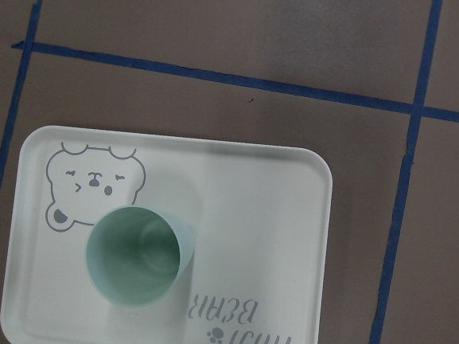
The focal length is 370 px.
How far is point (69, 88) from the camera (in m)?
0.376
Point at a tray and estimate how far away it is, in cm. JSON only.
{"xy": [262, 231], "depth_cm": 35.4}
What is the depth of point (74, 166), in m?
0.369
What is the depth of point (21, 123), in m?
0.378
